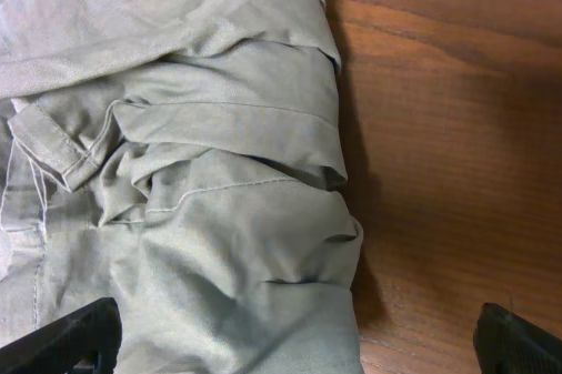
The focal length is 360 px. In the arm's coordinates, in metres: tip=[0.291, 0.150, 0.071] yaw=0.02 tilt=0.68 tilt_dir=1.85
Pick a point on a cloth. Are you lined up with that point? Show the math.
Cloth: at (173, 211)
Where the gripper would land, going straight down: (325, 312)
Offset right in the image ≈ -0.070 m
Offset up in the image ≈ 0.043 m
Image right, in the arm's axes = (cos(yaw), sin(yaw)) = (cos(0.02), sin(0.02)) = (1.000, 0.020)
Image up, in the arm's axes = (-sin(yaw), cos(yaw)) = (-0.020, 1.000)
Move = offset right · image right + offset up · image up = -0.070 · (1.000, 0.020) + 0.043 · (-0.020, 1.000) = (-0.071, 0.042) m
Target = tip + move = (0.291, 0.150) + (-0.071, 0.042) = (0.220, 0.192) m
Distance to move = √((-0.071)² + 0.042²) = 0.082 m
Lined up (within 0.02 m)? 0.082 ≥ 0.02, so no
